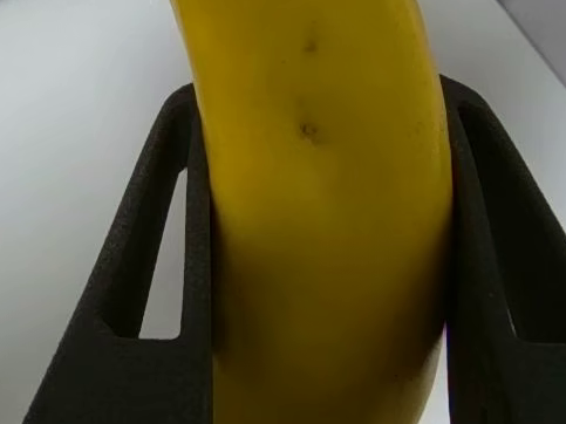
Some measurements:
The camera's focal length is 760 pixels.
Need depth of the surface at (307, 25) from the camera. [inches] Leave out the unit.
3.1
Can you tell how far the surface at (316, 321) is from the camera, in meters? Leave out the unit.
0.092
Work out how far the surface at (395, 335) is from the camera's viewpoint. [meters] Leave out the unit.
0.095
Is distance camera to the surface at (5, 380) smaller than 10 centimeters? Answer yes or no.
No
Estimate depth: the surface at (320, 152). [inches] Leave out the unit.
3.3
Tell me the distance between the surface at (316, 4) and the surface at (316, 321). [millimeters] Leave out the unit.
37
